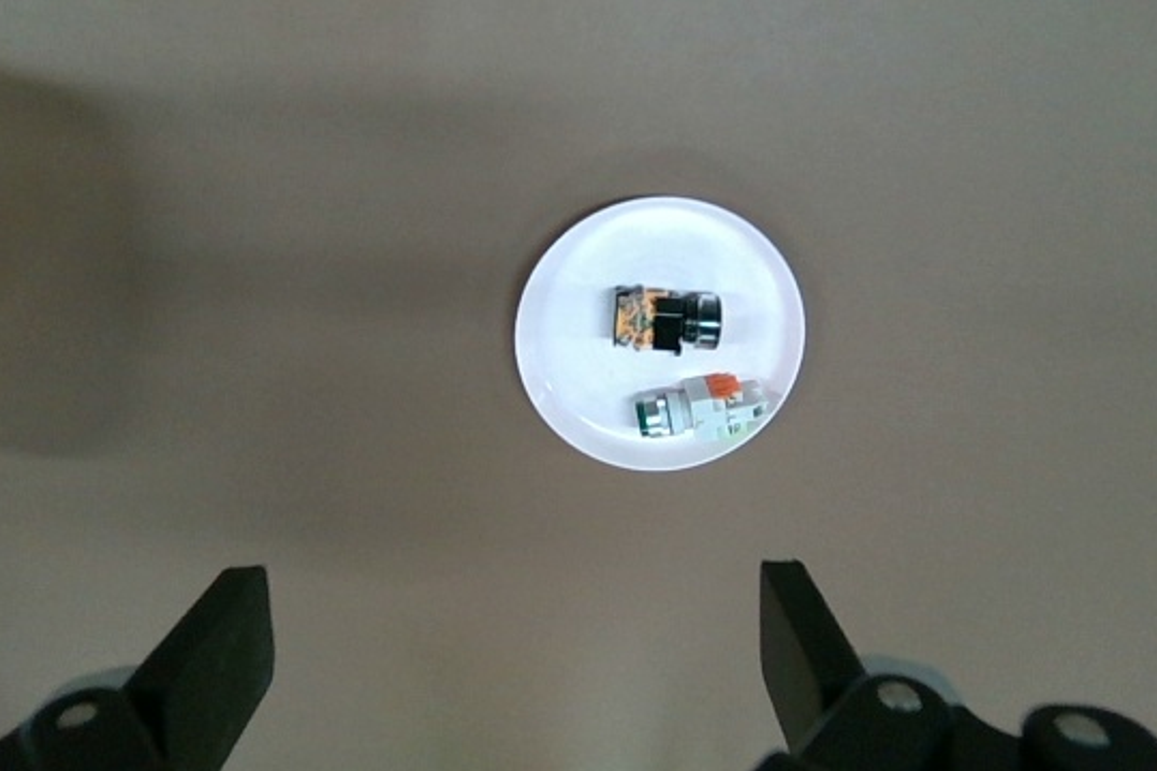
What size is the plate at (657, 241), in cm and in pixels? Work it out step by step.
True size ≈ 18.6 cm
Edge pixels: (516, 333), (803, 333)
Size in the image = 803 − 516 = 287 px
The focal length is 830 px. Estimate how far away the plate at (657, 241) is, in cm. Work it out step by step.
Distance from the camera = focal length × true size / size in the image = 830 × 18.6 / 287 = 53.8 cm
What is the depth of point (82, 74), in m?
0.503
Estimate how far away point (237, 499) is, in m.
0.578
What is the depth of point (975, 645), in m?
0.614
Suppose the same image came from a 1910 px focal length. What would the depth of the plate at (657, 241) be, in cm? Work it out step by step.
Distance from the camera = focal length × true size / size in the image = 1910 × 18.6 / 287 = 123.8 cm
